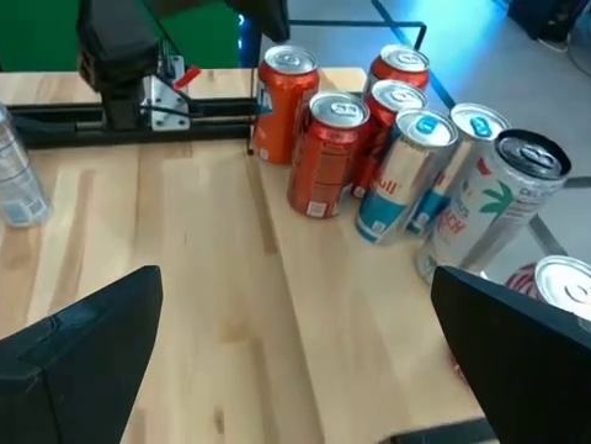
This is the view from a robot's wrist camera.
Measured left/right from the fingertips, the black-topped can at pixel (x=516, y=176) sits 159 mm right.
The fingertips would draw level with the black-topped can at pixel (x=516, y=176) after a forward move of 170 mm.
